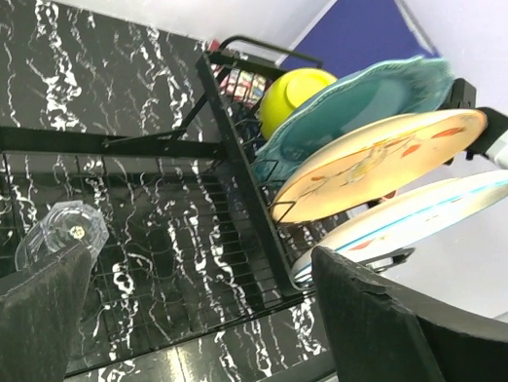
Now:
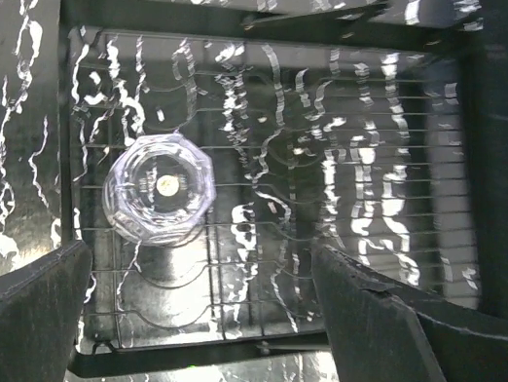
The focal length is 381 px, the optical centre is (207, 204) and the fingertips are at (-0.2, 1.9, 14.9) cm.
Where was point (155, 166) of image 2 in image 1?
[65, 222]
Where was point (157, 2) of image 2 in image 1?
[44, 130]
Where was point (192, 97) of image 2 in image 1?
[70, 194]
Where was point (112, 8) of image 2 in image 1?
[11, 135]
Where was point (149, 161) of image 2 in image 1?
[63, 217]
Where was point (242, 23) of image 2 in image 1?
[103, 143]
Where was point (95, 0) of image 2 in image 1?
[0, 129]
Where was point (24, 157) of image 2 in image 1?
out of view
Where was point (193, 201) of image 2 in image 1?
[94, 240]
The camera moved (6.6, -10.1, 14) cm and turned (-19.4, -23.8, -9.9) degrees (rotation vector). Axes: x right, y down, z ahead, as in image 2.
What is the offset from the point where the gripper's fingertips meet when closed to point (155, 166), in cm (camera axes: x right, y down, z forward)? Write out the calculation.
In image 1: (65, 222)
Lens distortion: small
Corrected for the turn = (65, 222) rotated by (19.4, 23.8, 9.9) degrees = (238, 80)
Shift in y = 80 - 166 = -86 px
Pixels from centre = 80 - 204 = -124 px
Depth = (focal length * move down - pixels from centre * move ahead) / shift = (381 * (-10.1) - (-124) * 14) / (-86) = (-3848.1 - (-1736)) / (-86) = -2112.1 / (-86) = 24.6 cm
Right of the camera = (x - centre x) * depth / focal length = (155 - 207) * 24.6 / 381 = -3.4 cm
Down from the camera = (y - centre y) * depth / focal length = (166 - 204) * 24.6 / 381 = -2.5 cm
From the fingertips = (right, down, depth) - fingertips = (-3.4, -2.5, 24.6) - (-0.2, 1.9, 14.9) = (-3.2, -4.4, 9.7) cm
Between the fingers? no
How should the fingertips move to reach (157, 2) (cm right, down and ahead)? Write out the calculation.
In image 1: (44, 130)
Lens distortion: small
Corrected for the turn = (44, 130) rotated by (19.4, 23.8, 9.9) degrees = (229, -24)
Shift in x = 229 - 157 = 72 px
Pixels from centre = 229 - 207 = 22 px
Depth = (focal length * move right - pixels from centre * move ahead) / shift = (381 * 6.6 - 22 * 14) / 72 = (2514.6 - 308) / 72 = 2206.6 / 72 = 30.6 cm
Right of the camera: about -4.1 cm
Down from the camera: about -16.4 cm
From the fingertips = (right, down, depth) - fingertips = (-4.1, -16.4, 30.6) - (-0.2, 1.9, 14.9) = (-3.9, -18.3, 15.7) cm
Between the fingers? no
